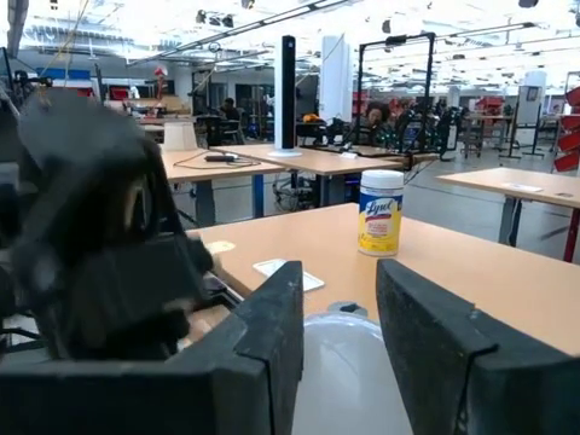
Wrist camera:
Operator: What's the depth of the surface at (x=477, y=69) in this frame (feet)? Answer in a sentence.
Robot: Along the camera's viewing axis, the surface at (x=477, y=69) is 15.9ft out.
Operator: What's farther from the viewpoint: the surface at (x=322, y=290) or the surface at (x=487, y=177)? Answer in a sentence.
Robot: Looking at the surface at (x=322, y=290) and the surface at (x=487, y=177), the one further back is the surface at (x=487, y=177).
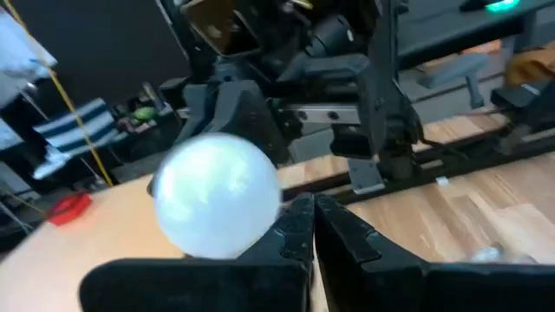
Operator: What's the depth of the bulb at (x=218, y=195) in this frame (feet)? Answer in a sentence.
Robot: Along the camera's viewing axis, the bulb at (x=218, y=195) is 0.4ft out.
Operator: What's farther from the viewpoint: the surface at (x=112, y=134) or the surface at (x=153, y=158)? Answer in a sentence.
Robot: Looking at the surface at (x=112, y=134) and the surface at (x=153, y=158), the one further back is the surface at (x=153, y=158).
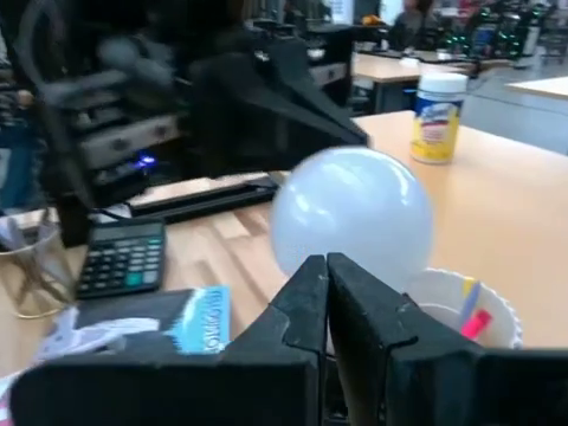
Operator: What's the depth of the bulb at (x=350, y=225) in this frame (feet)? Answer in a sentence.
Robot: Along the camera's viewing axis, the bulb at (x=350, y=225) is 0.4ft out.
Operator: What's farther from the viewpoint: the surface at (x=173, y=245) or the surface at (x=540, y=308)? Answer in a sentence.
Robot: Looking at the surface at (x=173, y=245) and the surface at (x=540, y=308), the one further back is the surface at (x=173, y=245).
